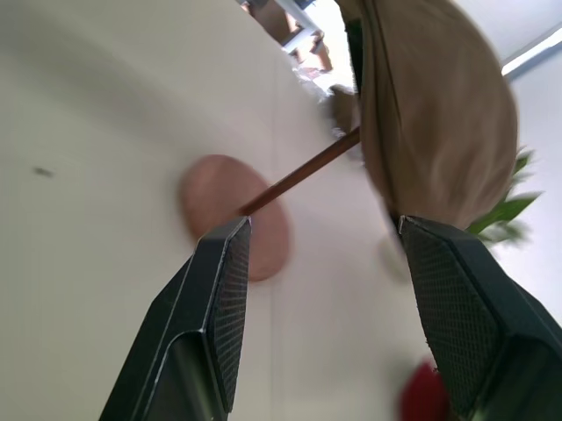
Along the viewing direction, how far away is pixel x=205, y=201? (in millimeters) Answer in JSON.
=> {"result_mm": 336}
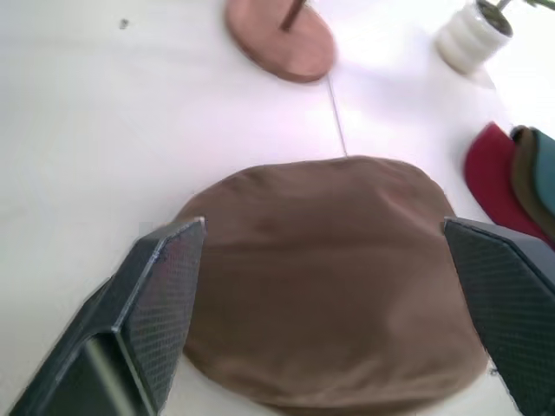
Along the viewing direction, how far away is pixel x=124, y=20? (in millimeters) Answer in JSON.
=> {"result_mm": 321}
